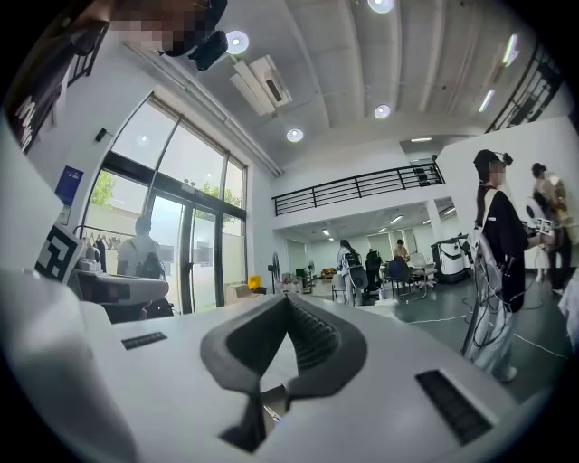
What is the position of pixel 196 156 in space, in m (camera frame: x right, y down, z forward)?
(-2.142, -1.650, 2.545)

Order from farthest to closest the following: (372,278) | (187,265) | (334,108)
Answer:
(334,108)
(372,278)
(187,265)

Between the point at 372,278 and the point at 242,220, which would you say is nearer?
the point at 372,278

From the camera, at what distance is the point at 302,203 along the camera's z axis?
4.588m

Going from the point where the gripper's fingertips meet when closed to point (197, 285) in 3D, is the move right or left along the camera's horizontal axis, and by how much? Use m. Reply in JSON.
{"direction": "left", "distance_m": 1.718}

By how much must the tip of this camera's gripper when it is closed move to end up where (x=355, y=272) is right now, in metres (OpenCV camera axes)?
(1.226, 0.773, 2.252)

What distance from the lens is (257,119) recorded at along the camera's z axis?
376.0cm

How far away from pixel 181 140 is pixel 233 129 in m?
1.403

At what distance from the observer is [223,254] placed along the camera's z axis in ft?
9.531

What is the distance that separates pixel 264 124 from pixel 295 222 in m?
3.582

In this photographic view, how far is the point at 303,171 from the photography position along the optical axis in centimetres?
479.8

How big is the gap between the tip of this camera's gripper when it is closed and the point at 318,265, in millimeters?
7474

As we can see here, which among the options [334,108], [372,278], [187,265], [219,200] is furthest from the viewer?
[334,108]

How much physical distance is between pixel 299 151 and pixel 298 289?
503.4 cm

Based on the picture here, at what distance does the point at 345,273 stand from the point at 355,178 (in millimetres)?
2988

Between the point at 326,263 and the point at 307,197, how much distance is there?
4058 mm

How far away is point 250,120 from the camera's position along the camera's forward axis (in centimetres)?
374.2

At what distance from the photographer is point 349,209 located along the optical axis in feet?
12.237

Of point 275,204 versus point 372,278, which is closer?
point 372,278

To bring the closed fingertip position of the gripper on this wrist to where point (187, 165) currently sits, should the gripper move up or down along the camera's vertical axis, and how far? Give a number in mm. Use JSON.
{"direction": "up", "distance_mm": 1402}

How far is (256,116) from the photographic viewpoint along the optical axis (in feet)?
11.892

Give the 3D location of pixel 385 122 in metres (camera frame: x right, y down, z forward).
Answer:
(3.479, -3.881, 3.588)

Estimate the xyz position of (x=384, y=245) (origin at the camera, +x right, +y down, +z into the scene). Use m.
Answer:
(4.834, 0.854, 6.123)

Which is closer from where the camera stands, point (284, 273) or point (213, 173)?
point (213, 173)

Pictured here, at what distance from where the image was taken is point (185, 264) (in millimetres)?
2009

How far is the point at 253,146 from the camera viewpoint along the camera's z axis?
3.786 meters

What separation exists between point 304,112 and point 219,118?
271.1 cm
